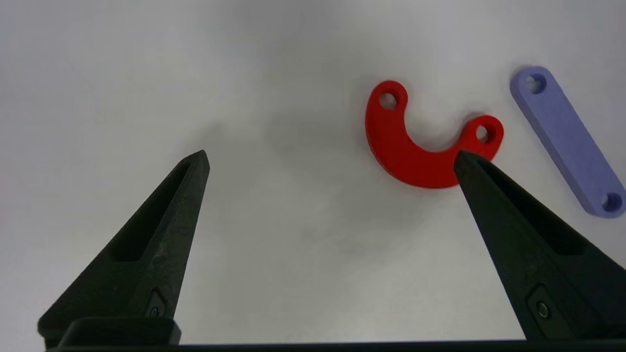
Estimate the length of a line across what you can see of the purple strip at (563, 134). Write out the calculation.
Actual size ≈ 8.8 cm
Edges: (521, 69), (616, 217)
Size in pixels = √((616 − 521)² + (217 − 69)²) = 176 px
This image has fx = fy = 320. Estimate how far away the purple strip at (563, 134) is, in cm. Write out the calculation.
Depth = focal length × actual size ÷ size in pixels = 320 × 8.8 ÷ 176 = 16.0 cm
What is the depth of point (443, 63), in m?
0.16
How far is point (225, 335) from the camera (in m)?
0.17
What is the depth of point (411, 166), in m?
0.16
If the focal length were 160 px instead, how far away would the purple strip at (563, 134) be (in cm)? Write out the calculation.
Depth = focal length × actual size ÷ size in pixels = 160 × 8.8 ÷ 176 = 8.0 cm
